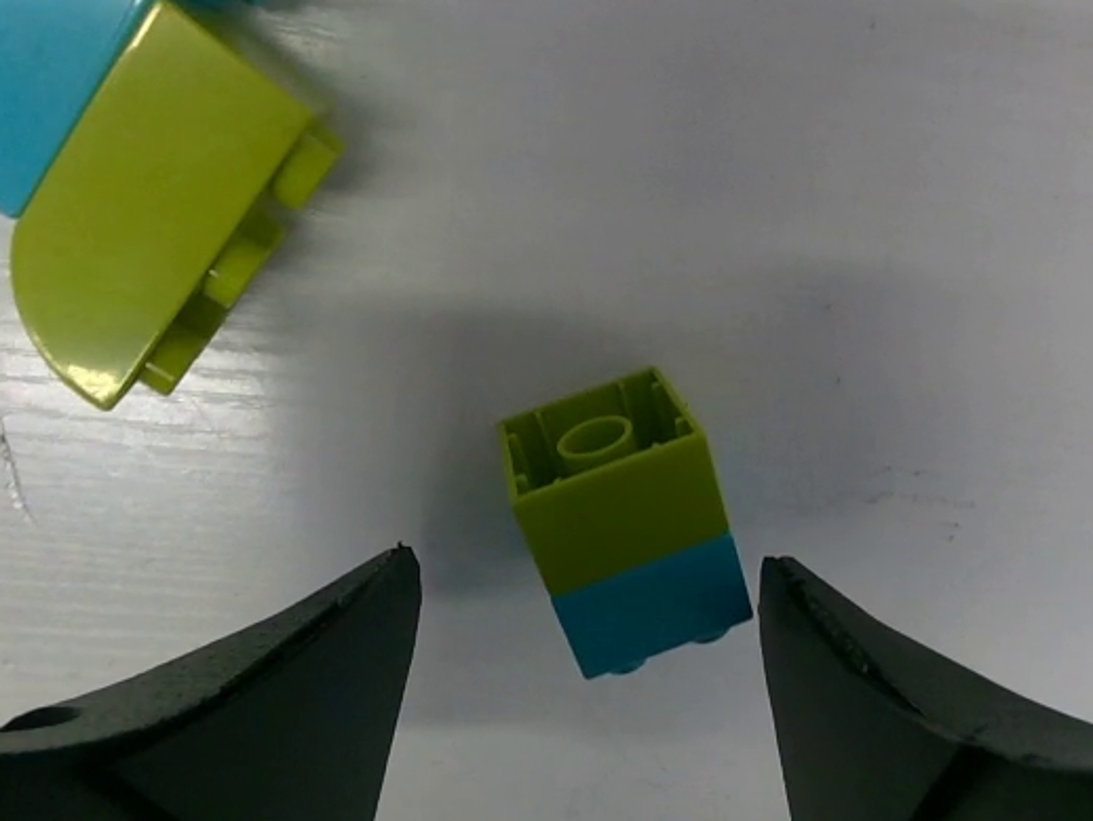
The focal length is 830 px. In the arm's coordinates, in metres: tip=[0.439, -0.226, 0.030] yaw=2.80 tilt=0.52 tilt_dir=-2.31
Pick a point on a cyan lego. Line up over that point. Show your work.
Cyan lego: at (24, 72)
Where the gripper would land: (586, 565)
Error right in the image ~ -0.065 m
Error up in the image ~ 0.079 m
Image right, in the arm's axes = (cos(yaw), sin(yaw)) = (cos(2.80), sin(2.80)) = (-0.942, 0.335)
Image up, in the arm's axes = (-sin(yaw), cos(yaw)) = (-0.335, -0.942)
Move = error right * image right + error up * image up = -0.065 * (-0.942, 0.335) + 0.079 * (-0.335, -0.942) = (0.035, -0.096) m
Goal = tip + move = (0.439, -0.226) + (0.035, -0.096) = (0.474, -0.322) m
Length of the move = sqrt(0.035**2 + (-0.096)**2) = 0.102 m
Lined up before the move (within 0.02 m)? 0.102 >= 0.02, so no
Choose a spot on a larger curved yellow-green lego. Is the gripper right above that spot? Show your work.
Larger curved yellow-green lego: at (146, 201)
Where the gripper would land: (586, 565)
Error right in the image ~ -0.055 m
Error up in the image ~ 0.065 m
Image right, in the arm's axes = (cos(yaw), sin(yaw)) = (cos(2.80), sin(2.80)) = (-0.942, 0.335)
Image up, in the arm's axes = (-sin(yaw), cos(yaw)) = (-0.335, -0.942)
Move = error right * image right + error up * image up = -0.055 * (-0.942, 0.335) + 0.065 * (-0.335, -0.942) = (0.030, -0.080) m
Goal = tip + move = (0.439, -0.226) + (0.030, -0.080) = (0.469, -0.306) m
Length of the move = sqrt(0.030**2 + (-0.080)**2) = 0.085 m
Lined up (within 0.02 m)? 0.085 >= 0.02, so no
